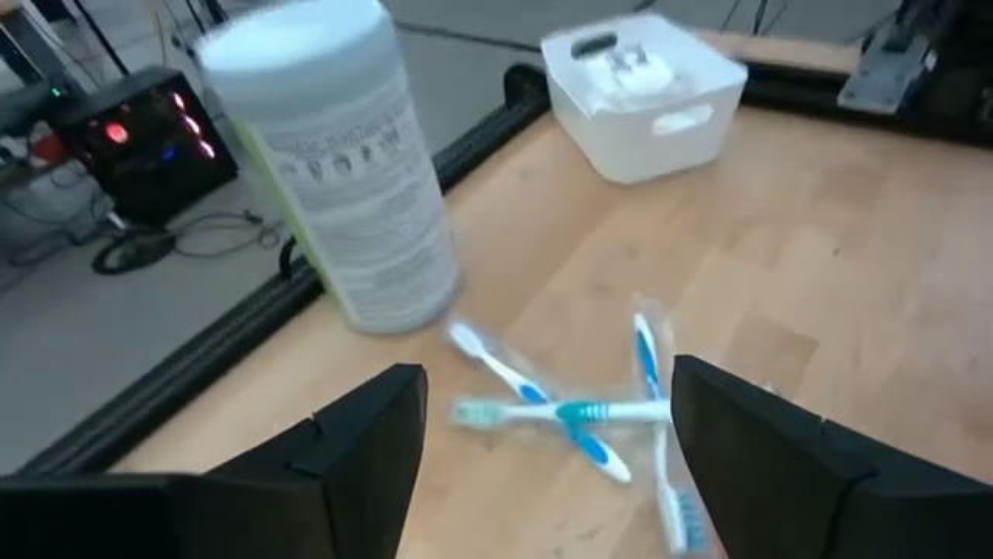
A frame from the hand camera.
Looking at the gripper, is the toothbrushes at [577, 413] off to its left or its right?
Right, no doubt.

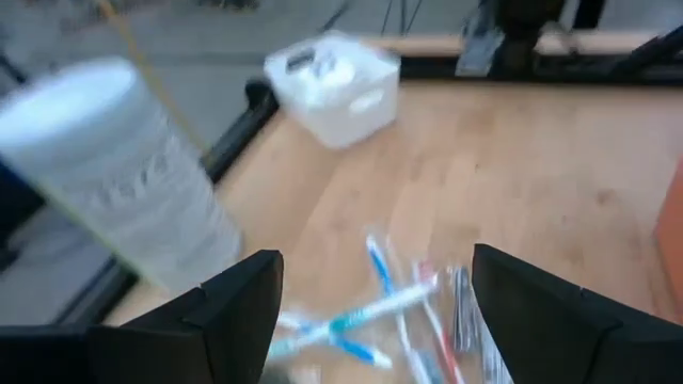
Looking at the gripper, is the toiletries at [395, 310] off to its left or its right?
Right, no doubt.

